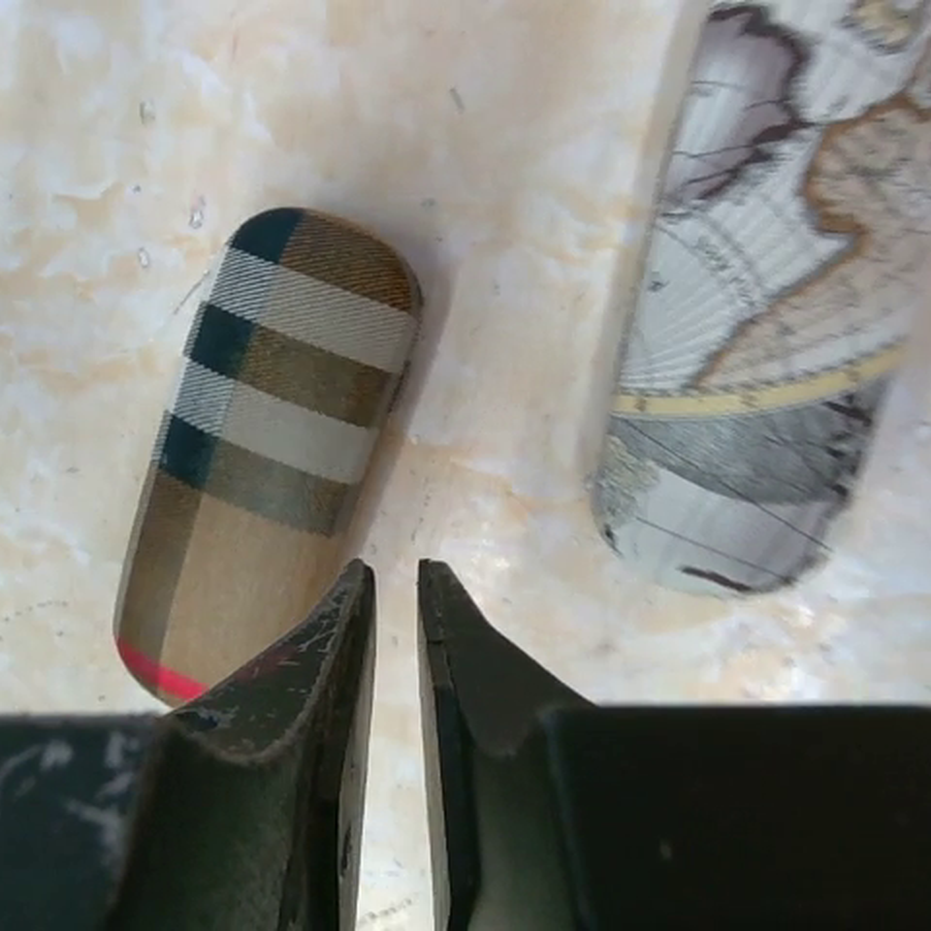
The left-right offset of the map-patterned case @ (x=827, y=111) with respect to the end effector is 9 cm right.
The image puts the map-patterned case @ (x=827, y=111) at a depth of 16 cm.
